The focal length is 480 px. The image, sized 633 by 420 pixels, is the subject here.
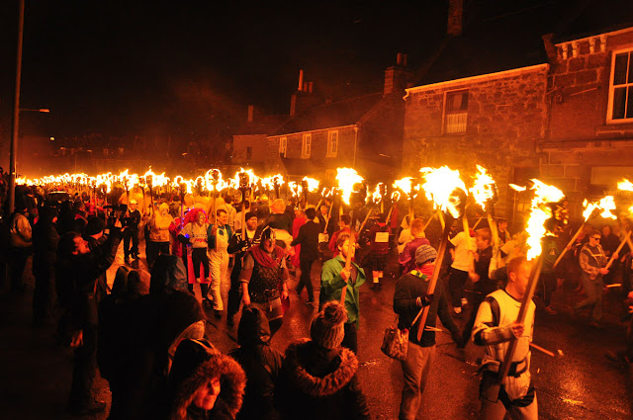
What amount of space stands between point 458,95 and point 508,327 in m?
17.8

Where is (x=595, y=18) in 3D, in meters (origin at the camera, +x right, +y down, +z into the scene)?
(8.91, -6.12, 15.24)

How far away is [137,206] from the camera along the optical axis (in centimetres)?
1458

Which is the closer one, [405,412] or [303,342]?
[303,342]

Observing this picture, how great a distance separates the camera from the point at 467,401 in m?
5.45

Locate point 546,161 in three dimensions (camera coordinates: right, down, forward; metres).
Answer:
(7.94, -1.67, 16.50)

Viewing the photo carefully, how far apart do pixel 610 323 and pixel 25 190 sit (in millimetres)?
17649

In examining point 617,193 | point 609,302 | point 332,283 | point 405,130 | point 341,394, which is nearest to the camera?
point 341,394

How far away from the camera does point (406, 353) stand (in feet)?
15.0

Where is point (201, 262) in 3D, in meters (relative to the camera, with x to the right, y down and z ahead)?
(-2.15, 0.98, 8.93)

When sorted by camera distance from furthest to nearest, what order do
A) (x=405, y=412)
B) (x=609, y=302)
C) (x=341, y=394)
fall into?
(x=609, y=302) → (x=405, y=412) → (x=341, y=394)

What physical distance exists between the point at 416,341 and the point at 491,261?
5043mm

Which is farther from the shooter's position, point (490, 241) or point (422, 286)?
point (490, 241)

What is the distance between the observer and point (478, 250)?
9172 millimetres

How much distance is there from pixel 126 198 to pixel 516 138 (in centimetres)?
1394

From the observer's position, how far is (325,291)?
577 cm

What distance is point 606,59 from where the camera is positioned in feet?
48.4

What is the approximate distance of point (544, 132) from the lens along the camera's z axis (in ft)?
54.7

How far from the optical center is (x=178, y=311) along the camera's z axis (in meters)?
3.37

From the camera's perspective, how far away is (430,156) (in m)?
20.8

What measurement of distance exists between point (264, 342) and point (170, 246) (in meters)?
8.36

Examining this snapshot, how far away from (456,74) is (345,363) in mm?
19167

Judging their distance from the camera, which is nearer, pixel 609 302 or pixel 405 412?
pixel 405 412
